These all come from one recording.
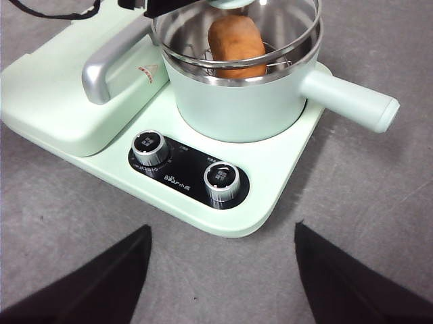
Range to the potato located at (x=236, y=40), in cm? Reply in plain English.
The depth is 29.3 centimetres.
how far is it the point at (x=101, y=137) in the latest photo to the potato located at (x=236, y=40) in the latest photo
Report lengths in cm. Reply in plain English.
approx 16.9 centimetres
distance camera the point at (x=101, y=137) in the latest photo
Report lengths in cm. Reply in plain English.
It's 31.9 centimetres away.
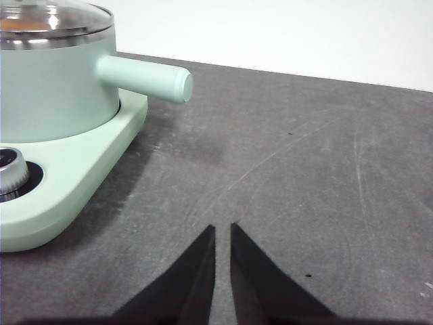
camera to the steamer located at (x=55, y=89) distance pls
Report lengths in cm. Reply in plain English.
It's about 25.4 centimetres away.
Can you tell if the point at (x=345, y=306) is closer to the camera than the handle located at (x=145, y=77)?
yes
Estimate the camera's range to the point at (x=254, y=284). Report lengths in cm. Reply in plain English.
Roughly 7.8 centimetres.
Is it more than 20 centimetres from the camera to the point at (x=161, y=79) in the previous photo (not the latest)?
yes
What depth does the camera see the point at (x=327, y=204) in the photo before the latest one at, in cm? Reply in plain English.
I'd estimate 33.8 centimetres.
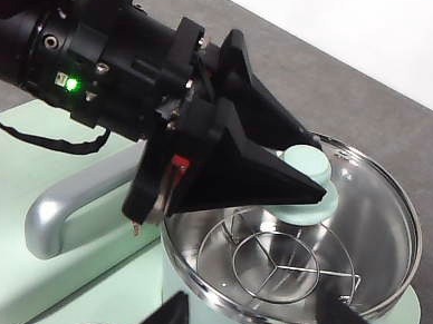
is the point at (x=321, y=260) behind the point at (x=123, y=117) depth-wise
yes
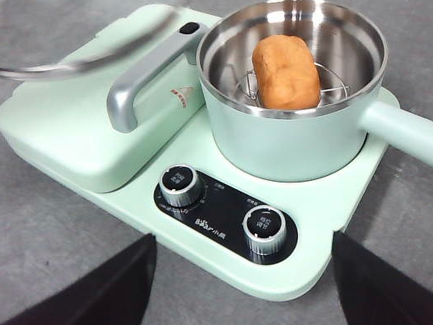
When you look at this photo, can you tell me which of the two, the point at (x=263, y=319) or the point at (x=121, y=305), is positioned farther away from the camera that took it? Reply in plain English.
It would be the point at (x=263, y=319).
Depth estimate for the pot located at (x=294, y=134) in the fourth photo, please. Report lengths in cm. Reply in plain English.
28.1 centimetres, roughly.
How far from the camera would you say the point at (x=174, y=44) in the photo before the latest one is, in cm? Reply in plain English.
Maybe 24.3 centimetres.
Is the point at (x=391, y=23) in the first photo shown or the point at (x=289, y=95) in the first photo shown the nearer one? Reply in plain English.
The nearer one is the point at (x=289, y=95) in the first photo shown.
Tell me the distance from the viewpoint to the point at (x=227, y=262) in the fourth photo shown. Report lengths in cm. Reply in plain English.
I'd say 29.2 centimetres.
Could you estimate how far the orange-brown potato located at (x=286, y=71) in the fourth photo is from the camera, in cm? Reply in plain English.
That's 30.2 centimetres.
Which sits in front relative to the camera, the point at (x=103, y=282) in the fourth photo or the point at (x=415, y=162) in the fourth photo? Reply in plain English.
Going with the point at (x=103, y=282) in the fourth photo.
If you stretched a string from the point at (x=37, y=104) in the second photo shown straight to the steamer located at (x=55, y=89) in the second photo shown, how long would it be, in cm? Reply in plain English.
That's roughly 1.9 centimetres.
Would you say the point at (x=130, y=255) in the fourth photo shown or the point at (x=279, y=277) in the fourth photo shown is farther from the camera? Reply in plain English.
The point at (x=279, y=277) in the fourth photo shown.
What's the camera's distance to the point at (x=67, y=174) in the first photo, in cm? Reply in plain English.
Estimated at 38.3 centimetres.
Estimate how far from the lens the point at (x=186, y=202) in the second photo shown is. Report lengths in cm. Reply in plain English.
Estimated at 30.8 centimetres.
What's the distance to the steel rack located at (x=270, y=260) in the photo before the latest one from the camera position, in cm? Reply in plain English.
The camera is 36.4 centimetres from the steel rack located at (x=270, y=260) in the photo before the latest one.
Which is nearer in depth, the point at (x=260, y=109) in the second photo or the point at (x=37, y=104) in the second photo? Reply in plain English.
Pretty sure it's the point at (x=37, y=104) in the second photo.
